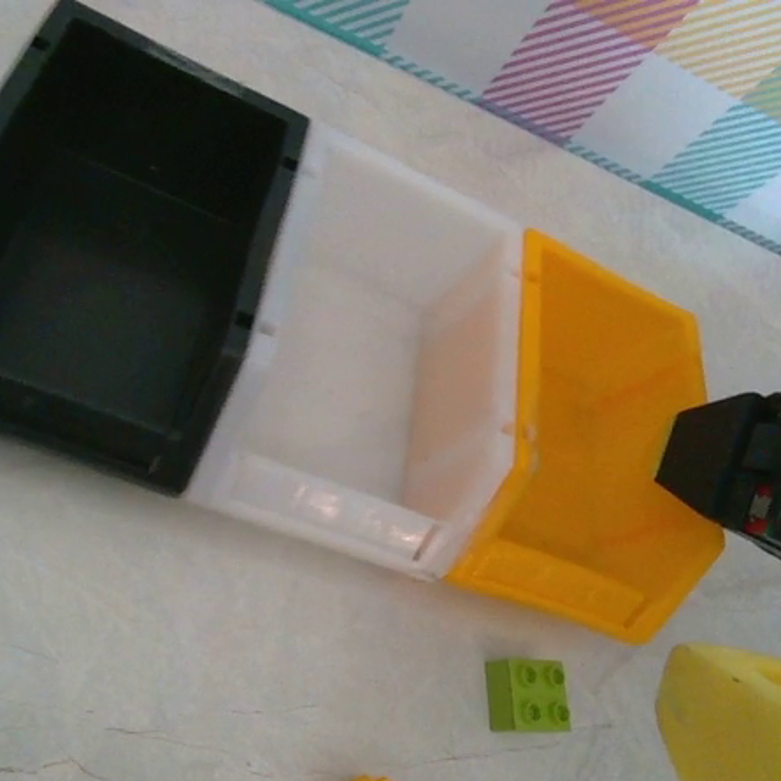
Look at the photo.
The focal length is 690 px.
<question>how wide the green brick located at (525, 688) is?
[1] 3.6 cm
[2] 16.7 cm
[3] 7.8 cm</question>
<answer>[1] 3.6 cm</answer>
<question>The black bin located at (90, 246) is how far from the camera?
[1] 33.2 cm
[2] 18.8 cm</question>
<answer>[1] 33.2 cm</answer>
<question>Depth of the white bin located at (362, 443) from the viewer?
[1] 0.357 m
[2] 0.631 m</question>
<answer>[1] 0.357 m</answer>
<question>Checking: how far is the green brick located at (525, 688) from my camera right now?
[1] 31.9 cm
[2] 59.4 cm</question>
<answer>[1] 31.9 cm</answer>
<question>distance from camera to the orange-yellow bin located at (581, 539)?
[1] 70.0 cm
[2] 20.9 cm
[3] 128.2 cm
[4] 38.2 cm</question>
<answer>[4] 38.2 cm</answer>
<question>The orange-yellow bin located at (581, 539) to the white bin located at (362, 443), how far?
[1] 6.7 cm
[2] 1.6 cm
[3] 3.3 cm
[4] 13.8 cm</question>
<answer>[4] 13.8 cm</answer>
